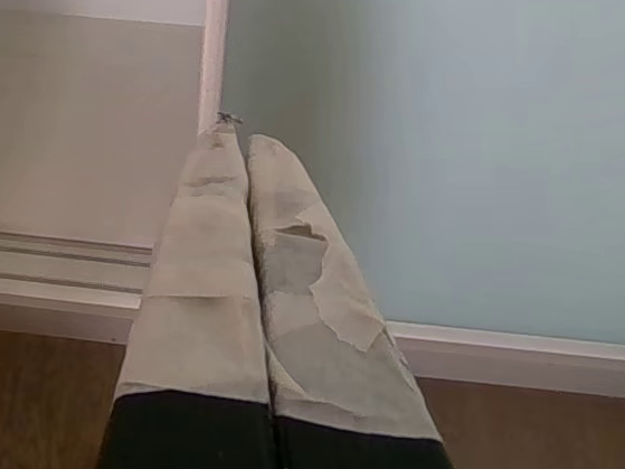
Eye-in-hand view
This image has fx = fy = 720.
Identify whichever of pixel (56, 46) and pixel (576, 349) lies farther from the camera. pixel (56, 46)
how far past pixel (514, 45) is pixel (129, 148), depth-wise
(in cm) 39.9 cm
Can you estimate how far pixel (72, 128) is from pixel (270, 101), in cm? 47.6 cm
What's the distance between pixel (514, 45) and pixel (129, 148), in cm? 56.0 cm
distance from camera to pixel (72, 128), in cm? 96.2 cm
From this vantage point, how far off is pixel (270, 101), in cm? 59.1 cm
